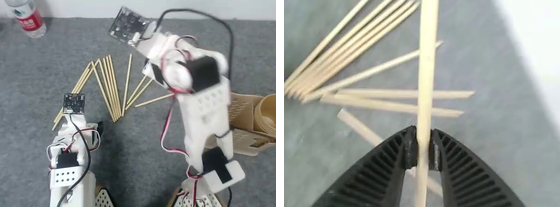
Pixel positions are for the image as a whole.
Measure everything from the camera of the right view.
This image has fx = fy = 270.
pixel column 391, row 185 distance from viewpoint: 3.8 inches
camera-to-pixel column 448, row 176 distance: 4.0 inches
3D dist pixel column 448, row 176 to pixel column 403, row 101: 11.5 inches
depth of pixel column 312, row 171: 12.8 inches
